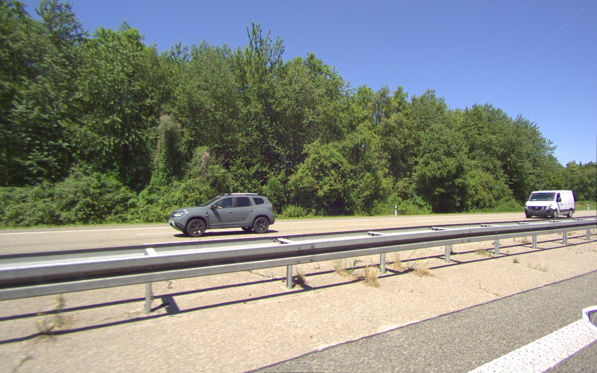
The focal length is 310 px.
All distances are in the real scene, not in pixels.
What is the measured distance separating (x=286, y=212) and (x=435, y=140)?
33.1m

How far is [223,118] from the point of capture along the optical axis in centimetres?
2823

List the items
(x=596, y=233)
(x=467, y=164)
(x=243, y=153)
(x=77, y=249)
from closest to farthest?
(x=77, y=249) < (x=596, y=233) < (x=243, y=153) < (x=467, y=164)

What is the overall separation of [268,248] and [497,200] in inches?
2202

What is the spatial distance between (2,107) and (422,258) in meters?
28.8

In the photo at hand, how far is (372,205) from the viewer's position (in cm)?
3543

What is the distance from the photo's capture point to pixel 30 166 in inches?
849

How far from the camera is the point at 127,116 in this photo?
83.1ft

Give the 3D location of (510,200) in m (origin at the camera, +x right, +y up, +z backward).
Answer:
(35.96, -1.94, -52.63)

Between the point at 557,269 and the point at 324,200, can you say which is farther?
the point at 324,200

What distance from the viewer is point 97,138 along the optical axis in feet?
74.4

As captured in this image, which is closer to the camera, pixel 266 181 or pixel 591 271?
pixel 591 271

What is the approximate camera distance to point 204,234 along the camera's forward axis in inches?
474

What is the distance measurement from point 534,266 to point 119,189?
2535 centimetres

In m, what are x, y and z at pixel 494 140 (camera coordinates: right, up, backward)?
(29.87, 7.26, -47.29)

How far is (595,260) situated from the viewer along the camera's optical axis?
7.11 metres

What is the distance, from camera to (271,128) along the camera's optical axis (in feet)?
99.7

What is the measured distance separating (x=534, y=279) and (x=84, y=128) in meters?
26.9

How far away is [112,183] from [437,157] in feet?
121

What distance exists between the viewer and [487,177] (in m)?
45.3

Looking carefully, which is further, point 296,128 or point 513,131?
point 513,131

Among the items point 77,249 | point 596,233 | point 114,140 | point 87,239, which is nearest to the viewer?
point 77,249

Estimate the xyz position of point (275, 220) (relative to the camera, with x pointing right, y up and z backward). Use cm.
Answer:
(-113, -134, -1342)
